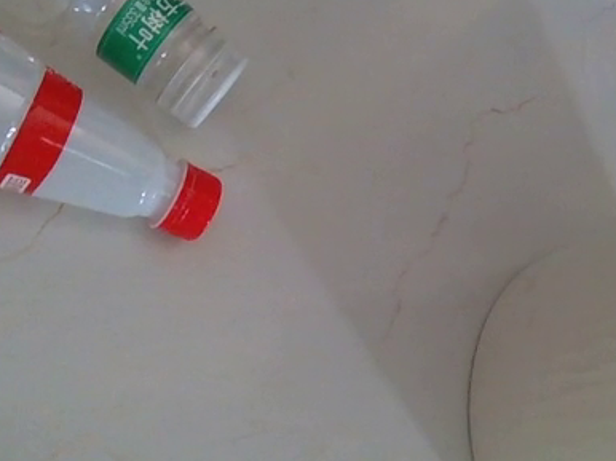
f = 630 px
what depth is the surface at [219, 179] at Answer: Looks like 27 cm.
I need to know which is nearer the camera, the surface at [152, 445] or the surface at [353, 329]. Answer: Going with the surface at [152, 445].
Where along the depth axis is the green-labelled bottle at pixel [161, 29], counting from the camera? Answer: The depth is 26 cm.
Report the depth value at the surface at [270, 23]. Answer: Depth: 34 cm.
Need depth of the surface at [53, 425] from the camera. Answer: About 24 cm.
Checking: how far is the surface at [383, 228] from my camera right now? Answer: It's roughly 33 cm from the lens.
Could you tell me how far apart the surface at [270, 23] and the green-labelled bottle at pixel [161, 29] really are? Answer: About 10 cm.
